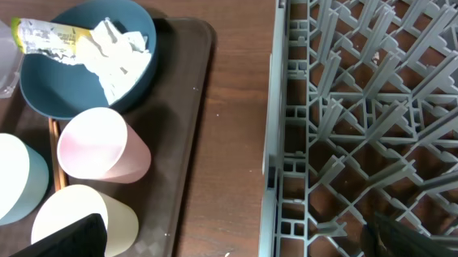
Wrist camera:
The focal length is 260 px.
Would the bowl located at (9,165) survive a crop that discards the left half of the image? no
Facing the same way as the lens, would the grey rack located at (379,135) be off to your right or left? right
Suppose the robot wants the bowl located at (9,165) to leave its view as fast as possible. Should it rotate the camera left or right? right
